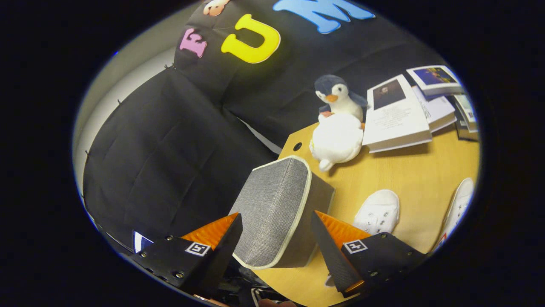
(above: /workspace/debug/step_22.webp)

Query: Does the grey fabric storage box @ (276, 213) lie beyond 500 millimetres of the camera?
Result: No.
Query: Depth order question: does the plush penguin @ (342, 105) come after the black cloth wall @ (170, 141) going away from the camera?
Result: No.
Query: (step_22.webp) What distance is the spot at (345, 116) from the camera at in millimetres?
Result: 340 millimetres.
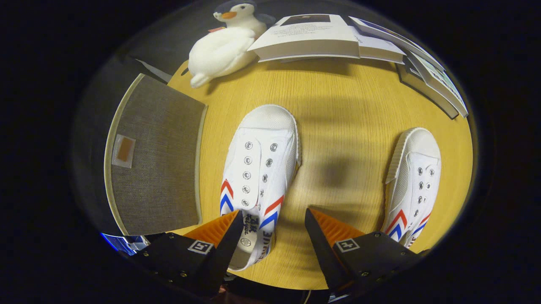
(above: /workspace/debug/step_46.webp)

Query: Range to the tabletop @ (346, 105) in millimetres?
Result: 167 millimetres.
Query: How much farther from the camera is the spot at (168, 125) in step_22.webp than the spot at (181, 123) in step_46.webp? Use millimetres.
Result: 646 millimetres.
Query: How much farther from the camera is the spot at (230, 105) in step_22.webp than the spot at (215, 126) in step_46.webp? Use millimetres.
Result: 781 millimetres.
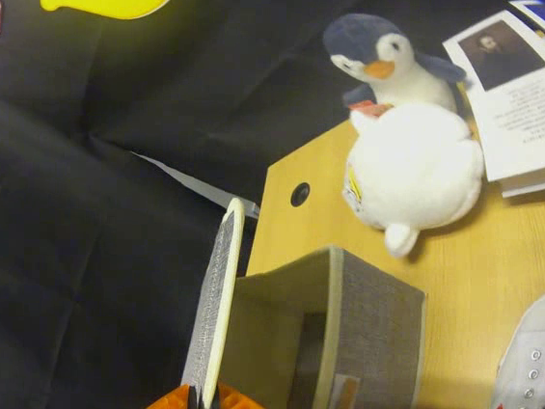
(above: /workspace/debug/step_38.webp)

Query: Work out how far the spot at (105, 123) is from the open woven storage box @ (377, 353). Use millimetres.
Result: 1023 millimetres.
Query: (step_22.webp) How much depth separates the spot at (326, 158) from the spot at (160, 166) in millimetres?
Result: 369 millimetres.
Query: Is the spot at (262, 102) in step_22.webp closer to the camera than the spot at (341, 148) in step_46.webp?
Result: No.
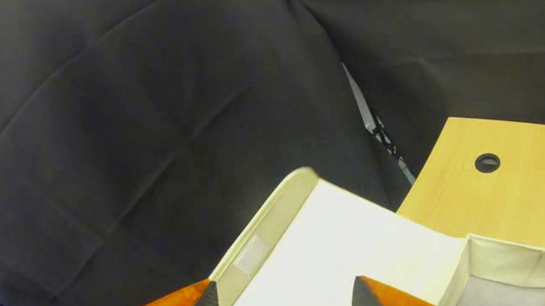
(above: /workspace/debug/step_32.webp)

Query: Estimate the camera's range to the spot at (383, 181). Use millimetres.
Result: 1056 millimetres.
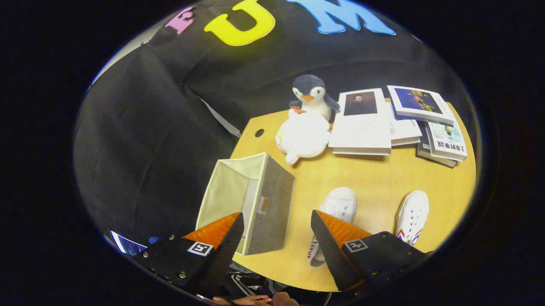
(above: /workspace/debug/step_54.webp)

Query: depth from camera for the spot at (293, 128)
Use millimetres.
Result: 402 millimetres.
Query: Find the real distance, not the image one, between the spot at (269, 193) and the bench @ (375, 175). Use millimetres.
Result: 282 millimetres.
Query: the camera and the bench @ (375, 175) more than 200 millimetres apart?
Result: Yes.
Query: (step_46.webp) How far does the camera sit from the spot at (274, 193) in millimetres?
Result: 129 millimetres.
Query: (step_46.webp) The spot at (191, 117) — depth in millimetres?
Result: 215 millimetres.
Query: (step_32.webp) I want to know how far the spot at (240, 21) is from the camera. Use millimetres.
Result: 726 millimetres.
